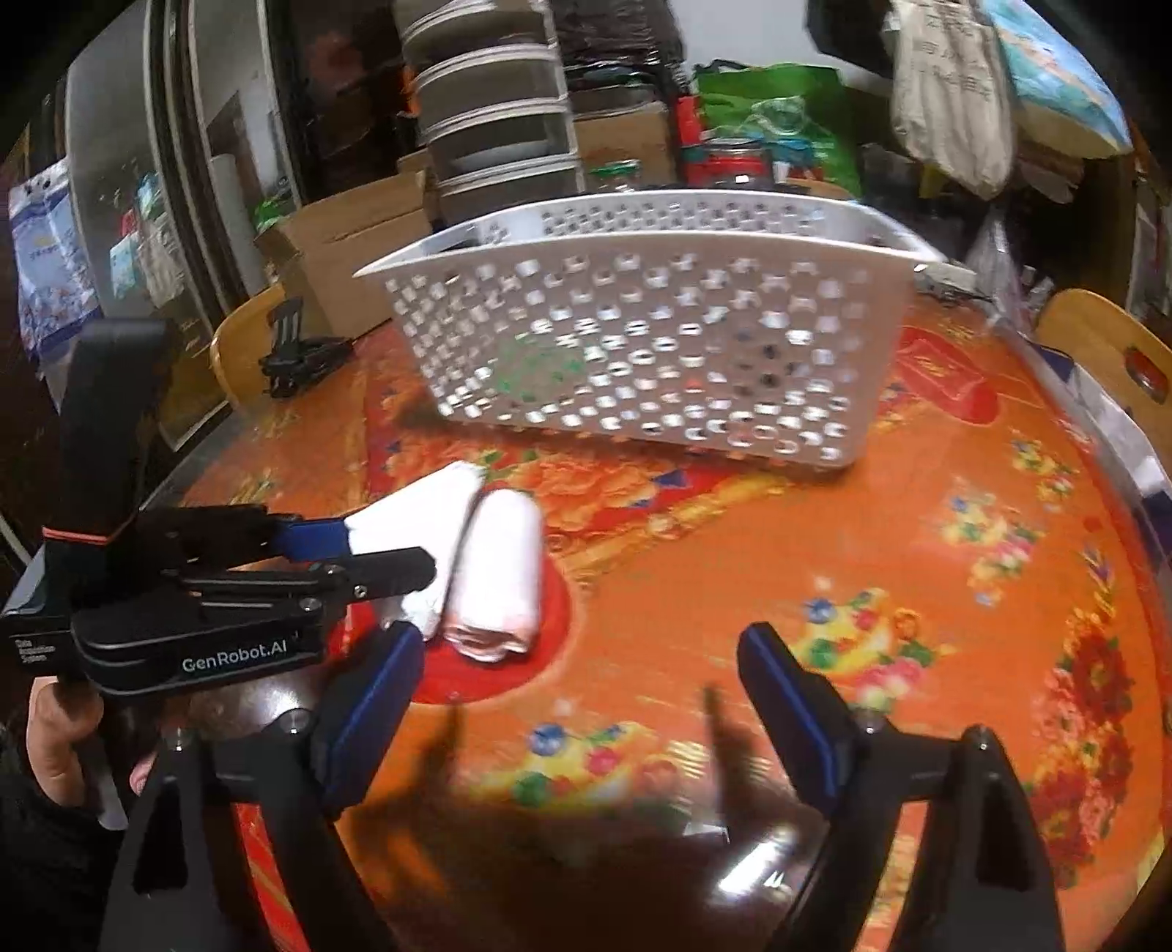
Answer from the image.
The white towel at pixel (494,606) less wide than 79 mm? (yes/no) yes
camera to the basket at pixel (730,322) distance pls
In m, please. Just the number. 0.164
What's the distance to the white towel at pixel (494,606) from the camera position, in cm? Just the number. 15.7
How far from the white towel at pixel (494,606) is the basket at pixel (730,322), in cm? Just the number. 14.3
